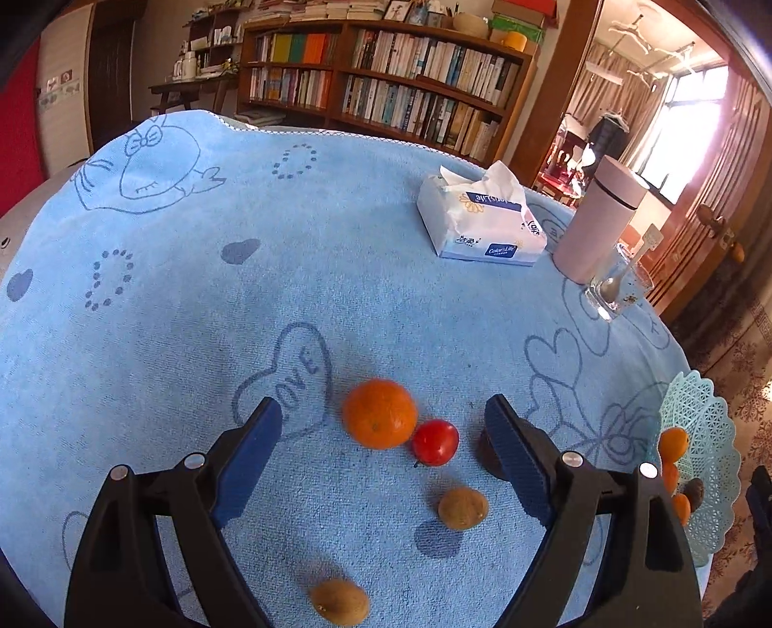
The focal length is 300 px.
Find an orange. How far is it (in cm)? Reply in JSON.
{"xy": [379, 410], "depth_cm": 14.1}
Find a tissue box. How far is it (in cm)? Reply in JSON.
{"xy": [467, 223], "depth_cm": 25.1}
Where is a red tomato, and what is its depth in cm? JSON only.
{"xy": [435, 439], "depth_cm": 14.9}
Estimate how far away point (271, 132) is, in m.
0.335
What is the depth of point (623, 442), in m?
0.188
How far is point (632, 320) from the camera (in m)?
0.300
